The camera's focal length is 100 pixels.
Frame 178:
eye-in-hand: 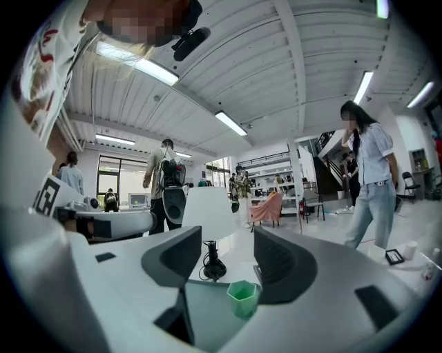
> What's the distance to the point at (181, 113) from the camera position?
around 2.24 m
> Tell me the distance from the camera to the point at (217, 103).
around 2.07 m
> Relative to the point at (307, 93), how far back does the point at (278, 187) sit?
around 1.56 m
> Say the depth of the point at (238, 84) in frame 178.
around 1.59 m
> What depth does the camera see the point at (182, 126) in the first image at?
around 2.74 m
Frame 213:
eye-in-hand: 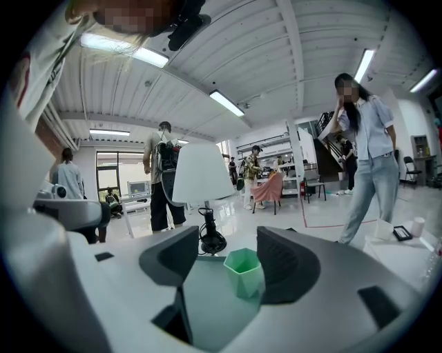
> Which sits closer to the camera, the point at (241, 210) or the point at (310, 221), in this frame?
the point at (310, 221)
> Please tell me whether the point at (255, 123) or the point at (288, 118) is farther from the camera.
the point at (255, 123)
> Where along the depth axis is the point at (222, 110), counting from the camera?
around 2.81 m
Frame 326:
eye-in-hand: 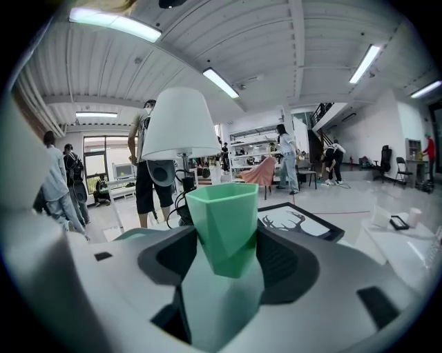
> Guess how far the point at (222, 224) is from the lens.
around 0.07 m
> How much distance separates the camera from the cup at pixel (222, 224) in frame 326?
around 0.07 m
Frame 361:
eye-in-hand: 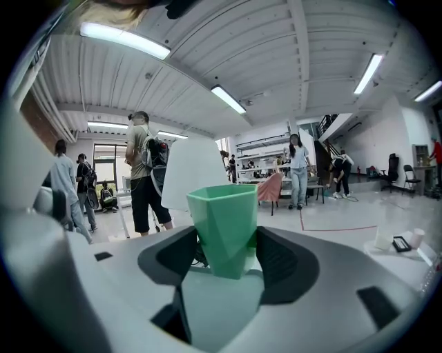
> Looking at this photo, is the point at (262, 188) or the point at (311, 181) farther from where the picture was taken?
the point at (311, 181)
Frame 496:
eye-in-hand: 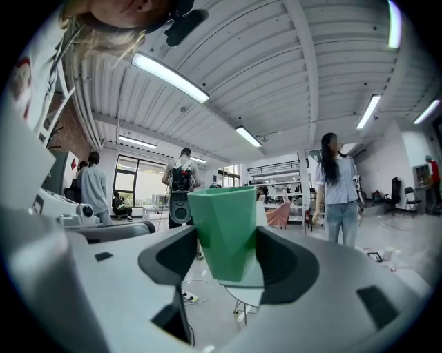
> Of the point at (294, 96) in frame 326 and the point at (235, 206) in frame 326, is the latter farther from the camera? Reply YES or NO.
NO
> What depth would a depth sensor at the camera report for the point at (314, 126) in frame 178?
around 2.79 m
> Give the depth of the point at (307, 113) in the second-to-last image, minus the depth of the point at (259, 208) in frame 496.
2.07 m
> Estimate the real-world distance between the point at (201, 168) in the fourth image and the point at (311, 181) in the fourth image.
around 3.27 m
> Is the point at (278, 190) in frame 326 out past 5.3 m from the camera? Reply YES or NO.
NO
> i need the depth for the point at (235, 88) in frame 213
around 2.01 m
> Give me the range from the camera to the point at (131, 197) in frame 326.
around 3.03 m
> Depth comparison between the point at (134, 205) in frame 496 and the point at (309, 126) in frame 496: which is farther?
the point at (134, 205) in frame 496
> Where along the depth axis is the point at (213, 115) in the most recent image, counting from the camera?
around 2.33 m
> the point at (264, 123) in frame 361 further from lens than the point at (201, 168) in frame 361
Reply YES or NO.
YES
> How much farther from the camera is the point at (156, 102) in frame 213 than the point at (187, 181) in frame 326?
1.69 m
